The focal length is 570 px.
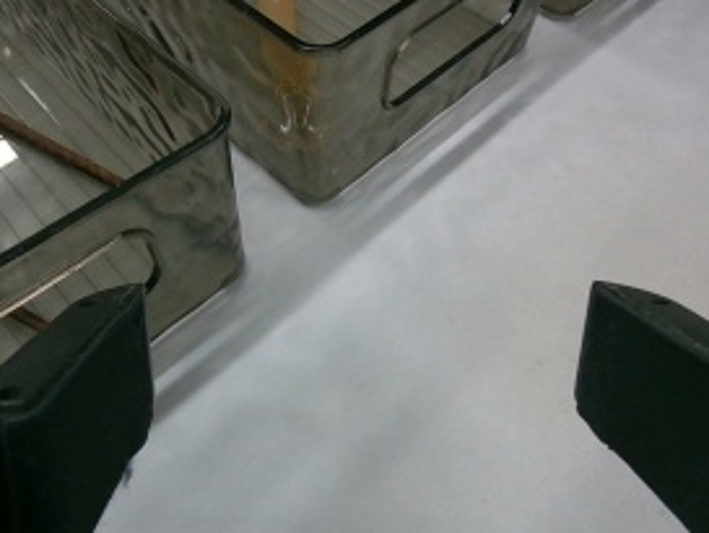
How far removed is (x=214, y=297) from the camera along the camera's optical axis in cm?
20.3

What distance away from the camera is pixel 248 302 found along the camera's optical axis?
0.20m

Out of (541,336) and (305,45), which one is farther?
(541,336)

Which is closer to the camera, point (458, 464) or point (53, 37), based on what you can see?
point (458, 464)

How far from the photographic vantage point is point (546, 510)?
173 millimetres

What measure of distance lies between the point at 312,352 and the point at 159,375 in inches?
2.07

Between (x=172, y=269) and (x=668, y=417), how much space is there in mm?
136

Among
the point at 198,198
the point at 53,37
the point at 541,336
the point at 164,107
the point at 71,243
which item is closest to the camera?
the point at 71,243

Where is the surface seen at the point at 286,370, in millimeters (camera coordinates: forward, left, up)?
(191, 23, -35)

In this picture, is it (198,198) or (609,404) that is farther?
(198,198)

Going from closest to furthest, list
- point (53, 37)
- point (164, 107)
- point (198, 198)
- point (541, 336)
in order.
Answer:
point (198, 198) < point (164, 107) < point (541, 336) < point (53, 37)

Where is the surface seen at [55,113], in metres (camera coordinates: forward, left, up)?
(0.242, 0.132, 0.068)

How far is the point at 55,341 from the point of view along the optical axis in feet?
0.24

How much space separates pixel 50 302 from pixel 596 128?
238 mm

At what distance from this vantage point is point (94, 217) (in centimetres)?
13.1

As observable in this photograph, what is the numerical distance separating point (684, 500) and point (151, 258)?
0.444 feet

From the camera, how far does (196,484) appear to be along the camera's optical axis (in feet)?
0.56

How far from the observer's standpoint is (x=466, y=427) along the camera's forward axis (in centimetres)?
18.5

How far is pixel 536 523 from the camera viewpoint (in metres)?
0.17

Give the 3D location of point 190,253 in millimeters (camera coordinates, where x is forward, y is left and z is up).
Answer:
(172, 51, 4)

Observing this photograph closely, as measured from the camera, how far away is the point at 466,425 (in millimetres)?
185

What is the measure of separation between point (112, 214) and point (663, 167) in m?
0.23

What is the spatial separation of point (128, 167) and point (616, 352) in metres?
0.20
